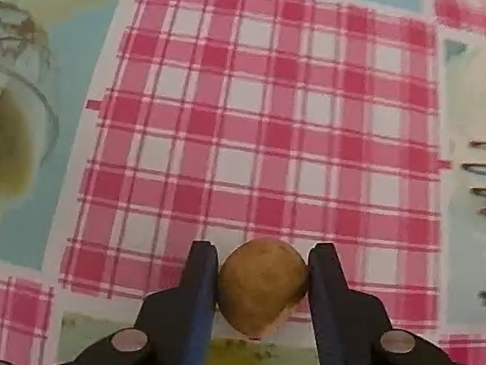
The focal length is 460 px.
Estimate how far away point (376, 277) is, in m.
0.14
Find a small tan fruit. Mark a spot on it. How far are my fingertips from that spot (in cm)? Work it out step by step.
Where the fingertips would meet: pixel (255, 252), depth ≈ 13.1 cm
Small tan fruit: pixel (263, 277), depth ≈ 11.3 cm
Forward = object depth - fingertip depth = 11.3 - 13.1 = -1.8 cm
Right of the fingertips ≈ 0.2 cm
Down from the fingertips ≈ 0.2 cm
Total distance = sqrt(forward^2 + right^2 + down^2) = sqrt((-1.8)^2 + 0.2^2 + 0.2^2) = 1.8 cm
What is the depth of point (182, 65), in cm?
16.0
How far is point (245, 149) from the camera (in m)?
0.15
